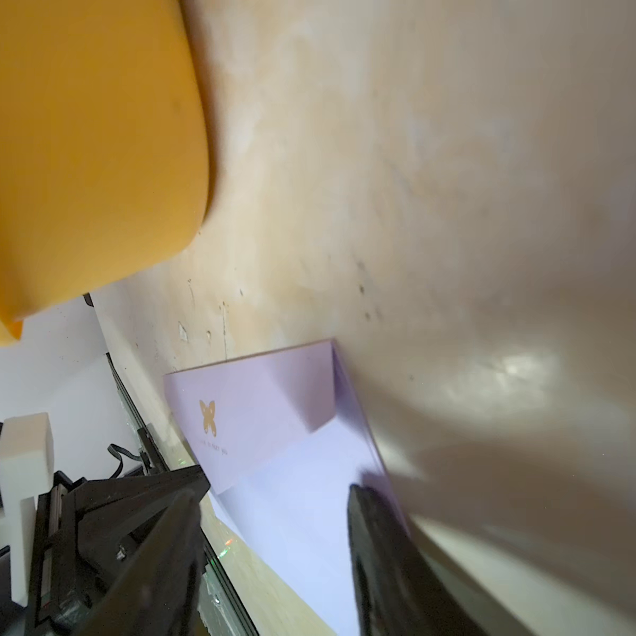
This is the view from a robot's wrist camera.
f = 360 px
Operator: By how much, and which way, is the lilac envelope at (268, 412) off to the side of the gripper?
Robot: 3 mm to the left
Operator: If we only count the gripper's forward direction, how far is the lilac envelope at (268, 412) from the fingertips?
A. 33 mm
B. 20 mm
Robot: A
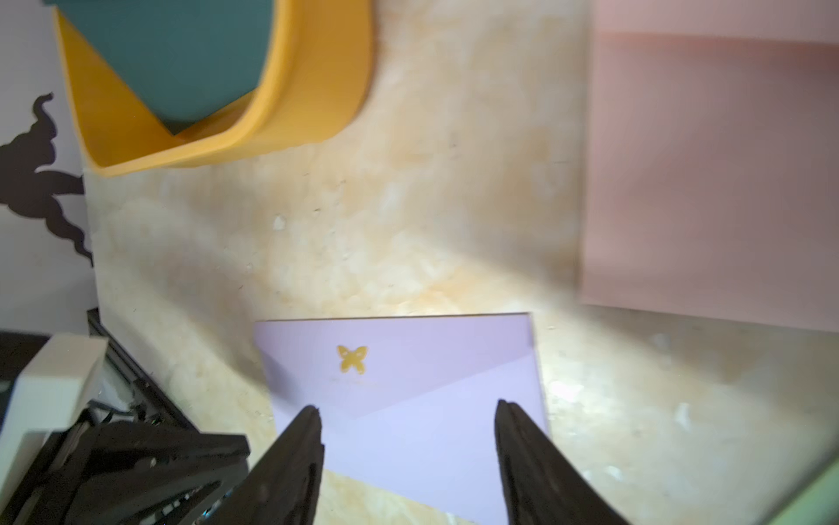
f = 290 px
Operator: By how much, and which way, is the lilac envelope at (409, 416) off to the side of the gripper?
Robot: 1 mm to the left
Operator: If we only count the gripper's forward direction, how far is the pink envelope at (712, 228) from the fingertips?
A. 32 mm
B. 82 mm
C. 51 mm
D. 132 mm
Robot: A
